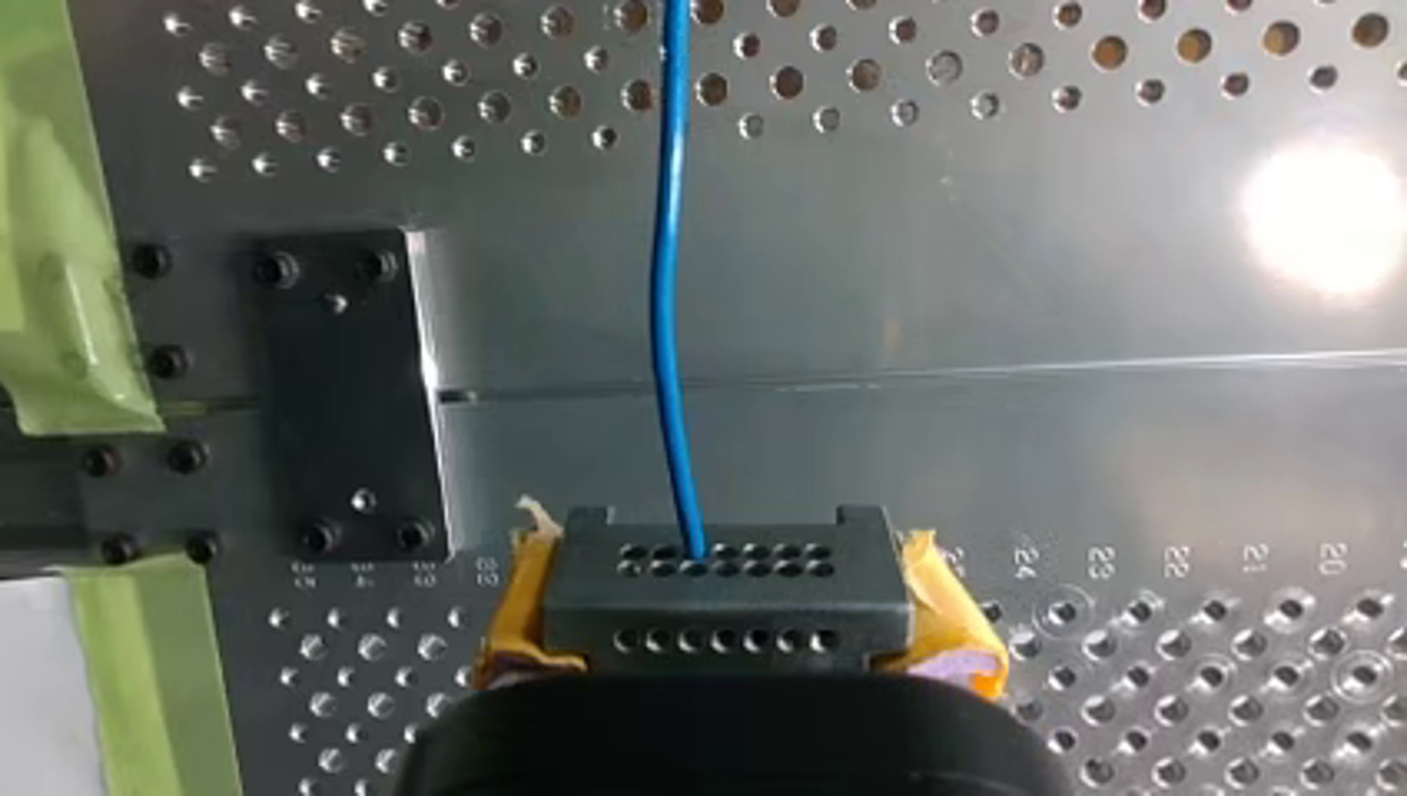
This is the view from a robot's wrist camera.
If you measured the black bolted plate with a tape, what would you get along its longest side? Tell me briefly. Around 9.8 cm long.
